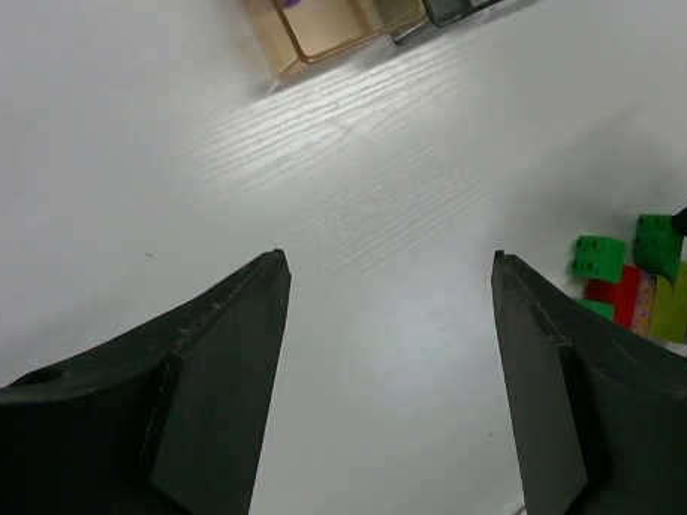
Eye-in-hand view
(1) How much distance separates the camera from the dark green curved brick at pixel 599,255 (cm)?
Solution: 43 cm
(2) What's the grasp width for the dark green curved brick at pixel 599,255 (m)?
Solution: 0.04 m
